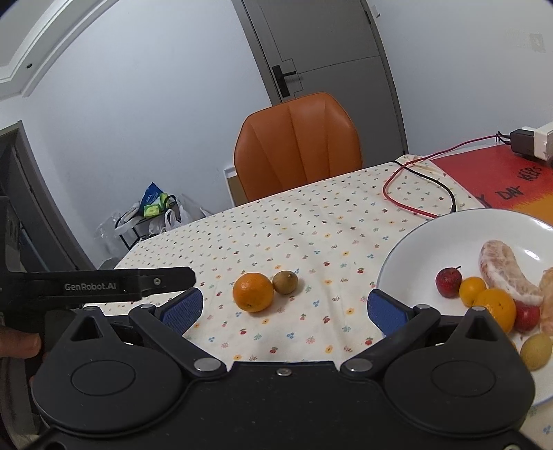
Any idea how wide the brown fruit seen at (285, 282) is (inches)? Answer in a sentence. The breadth of the brown fruit seen at (285, 282) is about 1in.
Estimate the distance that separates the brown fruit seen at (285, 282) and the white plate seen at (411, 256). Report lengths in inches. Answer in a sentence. The real-world distance between the brown fruit seen at (285, 282) and the white plate seen at (411, 256) is approximately 5in.
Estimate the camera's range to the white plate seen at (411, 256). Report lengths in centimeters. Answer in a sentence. The white plate seen at (411, 256) lies at roughly 22cm from the camera.
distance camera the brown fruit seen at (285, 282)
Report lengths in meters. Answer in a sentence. The depth of the brown fruit seen at (285, 282) is 0.27m.
